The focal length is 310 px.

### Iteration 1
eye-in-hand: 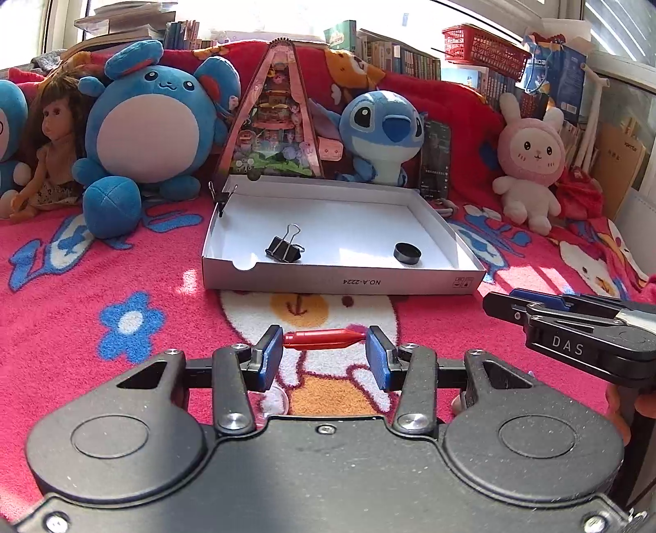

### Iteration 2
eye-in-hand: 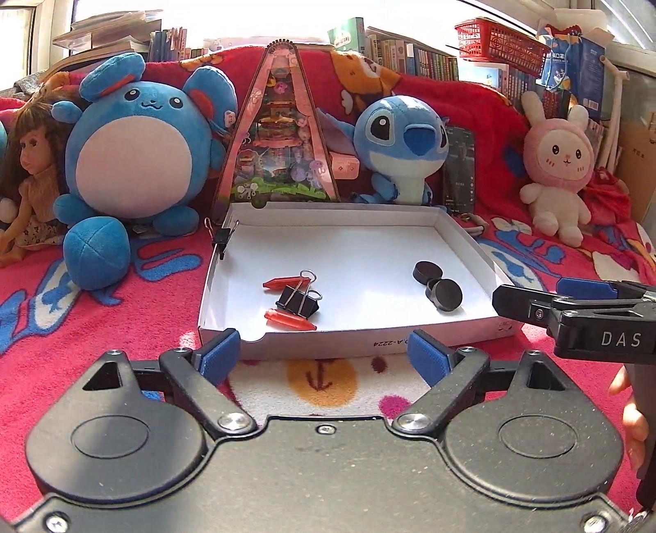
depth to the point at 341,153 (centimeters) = 42.0
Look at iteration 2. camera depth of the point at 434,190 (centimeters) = 50.1
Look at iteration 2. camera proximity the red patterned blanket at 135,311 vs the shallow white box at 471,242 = red patterned blanket
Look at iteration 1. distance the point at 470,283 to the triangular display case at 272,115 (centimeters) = 35.0
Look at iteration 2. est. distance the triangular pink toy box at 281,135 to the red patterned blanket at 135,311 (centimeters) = 26.5
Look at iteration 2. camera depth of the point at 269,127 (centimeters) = 35.5
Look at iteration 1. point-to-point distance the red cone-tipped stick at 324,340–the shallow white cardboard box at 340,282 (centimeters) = 13.0
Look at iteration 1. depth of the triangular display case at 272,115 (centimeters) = 40.9
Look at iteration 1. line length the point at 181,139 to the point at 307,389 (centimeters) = 34.4
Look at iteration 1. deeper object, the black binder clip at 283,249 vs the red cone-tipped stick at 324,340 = black binder clip
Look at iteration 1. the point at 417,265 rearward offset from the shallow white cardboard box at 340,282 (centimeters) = 8.0
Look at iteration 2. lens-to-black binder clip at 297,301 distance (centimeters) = 26.1
